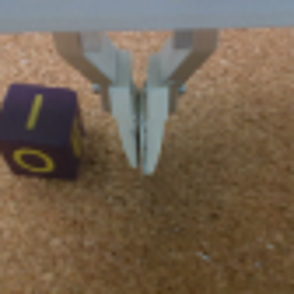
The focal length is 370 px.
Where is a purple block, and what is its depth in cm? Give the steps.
Position in the image: (43, 127)
Opposite edges: (42, 89), (42, 176)
Apparent size = 176 − 89 = 87 px
Actual size ≈ 4.5 cm
Distance = focal length × actual size / apparent size = 370 × 4.5 / 87 = 19.1 cm
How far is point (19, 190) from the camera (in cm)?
19.5
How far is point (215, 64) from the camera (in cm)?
25.2
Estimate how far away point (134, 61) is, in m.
0.249
